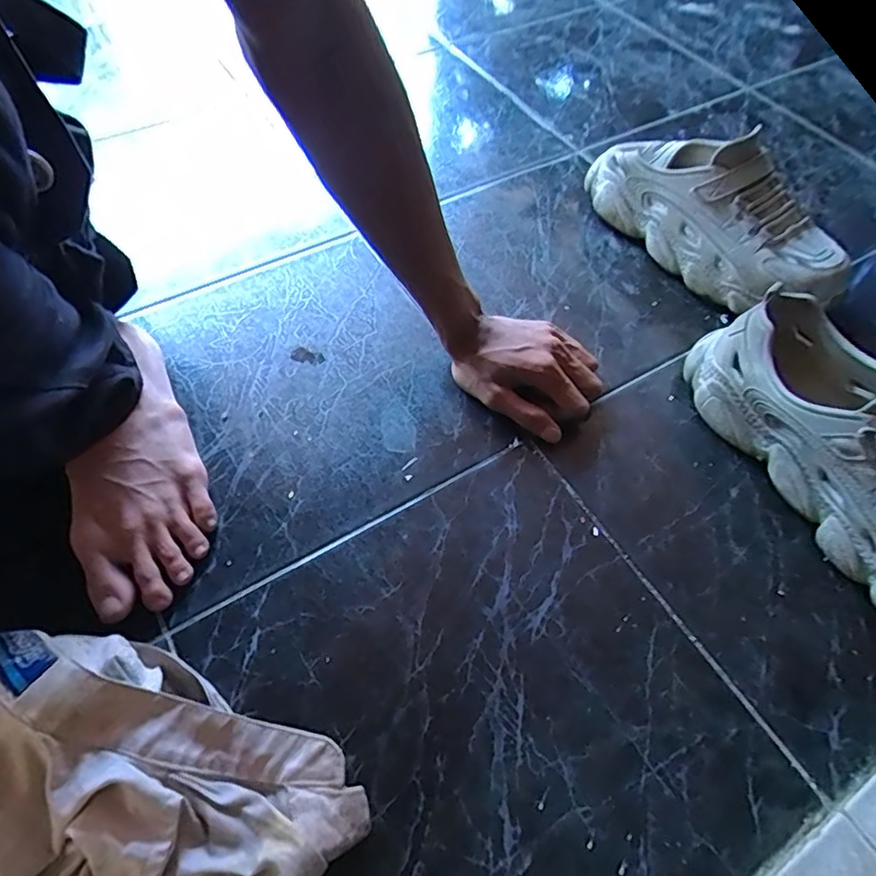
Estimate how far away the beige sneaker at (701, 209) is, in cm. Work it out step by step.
Edge pixels: (586, 174), (846, 285)
Real size across the view ~ 27.7 cm
Size in the image = sqrt((846 - 586)**2 + (285 - 174)**2) = 283 px
Focal length ~ 560 px
Depth = focal length * real size / size in the image = 560 * 27.7 / 283 = 54.8 cm
